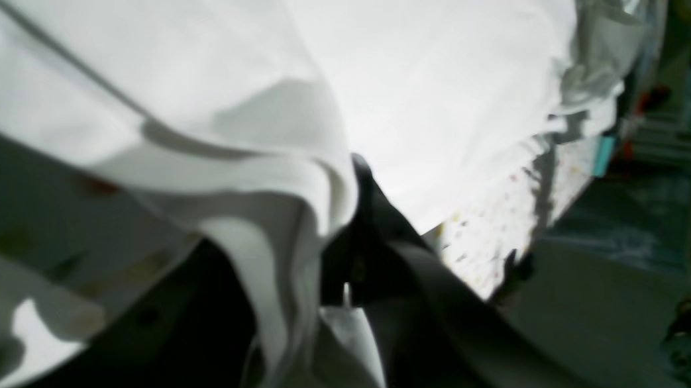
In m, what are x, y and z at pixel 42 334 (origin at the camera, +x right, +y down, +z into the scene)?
(-0.103, 0.048, 0.113)

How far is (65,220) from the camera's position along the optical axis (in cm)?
10.4

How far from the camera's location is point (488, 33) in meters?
0.250

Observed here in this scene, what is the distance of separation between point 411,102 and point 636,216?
3.478 feet

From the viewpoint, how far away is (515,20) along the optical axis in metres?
0.269

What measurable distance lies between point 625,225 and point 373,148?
41.70 inches

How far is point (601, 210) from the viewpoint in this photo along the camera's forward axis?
3.301 feet

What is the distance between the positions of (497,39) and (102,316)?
0.280 m

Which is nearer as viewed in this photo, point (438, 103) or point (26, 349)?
point (26, 349)

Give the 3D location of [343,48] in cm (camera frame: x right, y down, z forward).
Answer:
(-0.1, -6.9, 17.2)

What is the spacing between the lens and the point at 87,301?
119 mm

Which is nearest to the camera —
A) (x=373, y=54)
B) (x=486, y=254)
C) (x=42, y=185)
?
(x=42, y=185)

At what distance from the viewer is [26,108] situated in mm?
91

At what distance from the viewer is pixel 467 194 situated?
0.282m

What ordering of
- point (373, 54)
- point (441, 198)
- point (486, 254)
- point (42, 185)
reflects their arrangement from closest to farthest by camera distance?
point (42, 185) → point (373, 54) → point (441, 198) → point (486, 254)

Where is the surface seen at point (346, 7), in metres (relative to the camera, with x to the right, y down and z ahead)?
(0.000, -0.086, 0.169)

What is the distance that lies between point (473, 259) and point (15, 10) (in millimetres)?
337

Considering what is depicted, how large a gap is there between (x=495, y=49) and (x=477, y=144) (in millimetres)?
65

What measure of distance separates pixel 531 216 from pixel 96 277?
0.420m

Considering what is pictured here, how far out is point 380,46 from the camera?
188 millimetres

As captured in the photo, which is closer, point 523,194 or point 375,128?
point 375,128

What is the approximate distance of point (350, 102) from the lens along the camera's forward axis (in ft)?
0.593

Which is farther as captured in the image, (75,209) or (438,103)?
(438,103)
